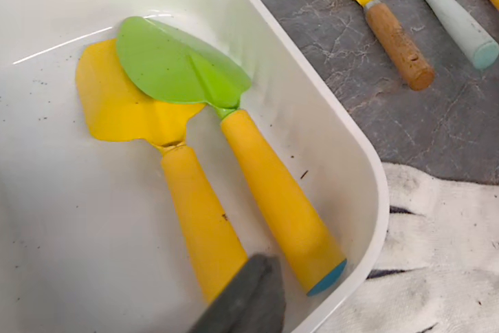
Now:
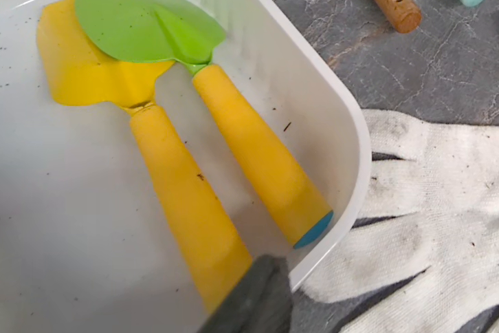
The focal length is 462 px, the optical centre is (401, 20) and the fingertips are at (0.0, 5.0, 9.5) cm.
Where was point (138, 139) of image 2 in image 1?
[167, 177]
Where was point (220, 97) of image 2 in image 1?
[246, 141]
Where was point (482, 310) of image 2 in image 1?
out of view
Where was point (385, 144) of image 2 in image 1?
[397, 198]
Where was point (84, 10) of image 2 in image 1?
[125, 51]
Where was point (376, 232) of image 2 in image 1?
[386, 284]
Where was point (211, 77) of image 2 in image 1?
[238, 122]
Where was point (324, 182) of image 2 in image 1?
[340, 232]
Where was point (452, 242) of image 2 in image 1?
[459, 300]
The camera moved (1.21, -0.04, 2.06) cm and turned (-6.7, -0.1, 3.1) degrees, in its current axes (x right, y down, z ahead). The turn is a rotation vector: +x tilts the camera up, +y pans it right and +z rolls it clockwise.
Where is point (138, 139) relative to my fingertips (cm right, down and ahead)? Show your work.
In image 1: (167, 177)
Lens distortion: small
With the camera's turn undone = (167, 177) rotated by (6.7, 0.1, -3.1) degrees = (183, 131)
Shift in x = 183 − 138 = 45 px
Pixels from centre = 183 − 401 = -218 px
Depth = (focal length × move right − pixels from centre × move ahead) ÷ shift = (462 × 1.21 − (-218) × 2.06) ÷ 45 = (559.02 − (-449.08)) ÷ 45 = 1008.1 ÷ 45 = 22.4 cm
Right of the camera ≈ -12.8 cm
Down from the camera ≈ 5.4 cm
From the fingertips = (right, down, depth) − fingertips = (-12.8, 5.4, 22.4) − (0.0, 5.0, 9.5) = (-12.8, 0.4, 12.9) cm
If I closed now, would that point be between the fingertips? no
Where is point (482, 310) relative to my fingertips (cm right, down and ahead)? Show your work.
In image 1: out of view, so can't triangulate
Depth ≈ 24.0 cm
Right of the camera ≈ 4.2 cm
Down from the camera ≈ 14.2 cm
From the fingertips = (right, down, depth) − fingertips = (4.2, 14.2, 24.0) − (0.0, 5.0, 9.5) = (4.2, 9.2, 14.5) cm
If I closed now, would that point be between the fingertips? no
